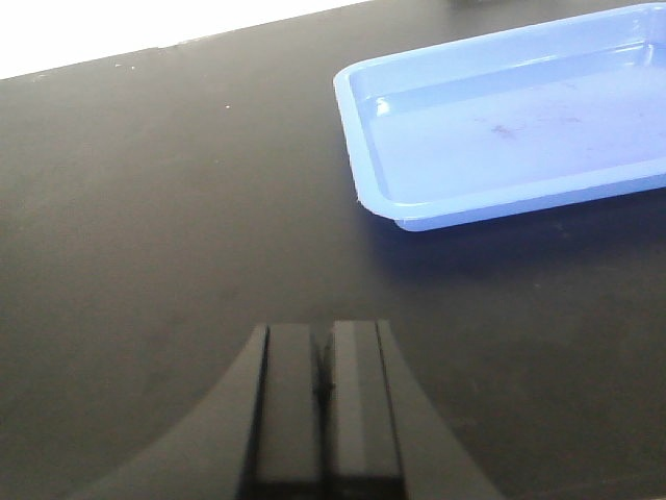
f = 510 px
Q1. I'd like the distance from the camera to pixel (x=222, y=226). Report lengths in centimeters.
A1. 37.4 cm.

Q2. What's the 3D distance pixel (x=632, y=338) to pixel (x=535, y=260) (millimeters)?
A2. 63 mm.

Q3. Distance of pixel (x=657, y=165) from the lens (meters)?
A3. 0.286 m.

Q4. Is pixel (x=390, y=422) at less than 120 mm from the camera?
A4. Yes.

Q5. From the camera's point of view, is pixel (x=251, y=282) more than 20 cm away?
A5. Yes.

